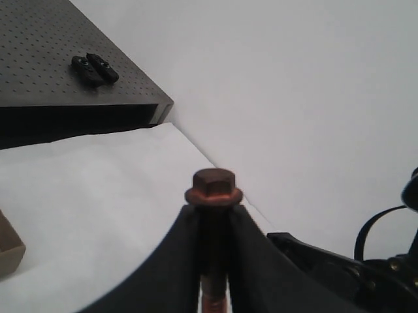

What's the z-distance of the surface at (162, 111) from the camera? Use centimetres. 82.7
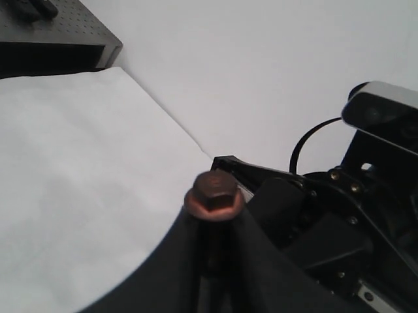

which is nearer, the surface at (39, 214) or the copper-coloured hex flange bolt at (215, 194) copper-coloured hex flange bolt at (215, 194)
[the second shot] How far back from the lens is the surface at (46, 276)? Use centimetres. 37.7
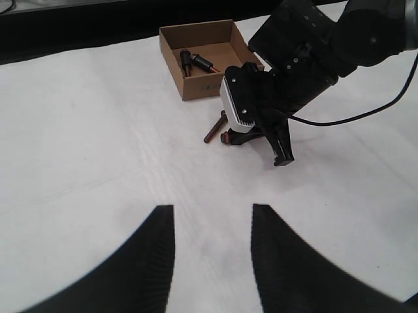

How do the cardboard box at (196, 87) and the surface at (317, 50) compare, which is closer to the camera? surface at (317, 50)
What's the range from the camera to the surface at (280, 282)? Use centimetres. 8.1
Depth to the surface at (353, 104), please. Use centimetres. 57.9
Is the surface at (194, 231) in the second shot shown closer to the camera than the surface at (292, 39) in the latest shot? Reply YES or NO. YES
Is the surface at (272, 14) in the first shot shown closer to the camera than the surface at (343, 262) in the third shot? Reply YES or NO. NO
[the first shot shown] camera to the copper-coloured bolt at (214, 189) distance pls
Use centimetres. 11.1
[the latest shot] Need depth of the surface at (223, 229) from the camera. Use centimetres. 41.4
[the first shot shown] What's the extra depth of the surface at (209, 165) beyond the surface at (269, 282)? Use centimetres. 73.1
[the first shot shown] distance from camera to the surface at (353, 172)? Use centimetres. 63.7
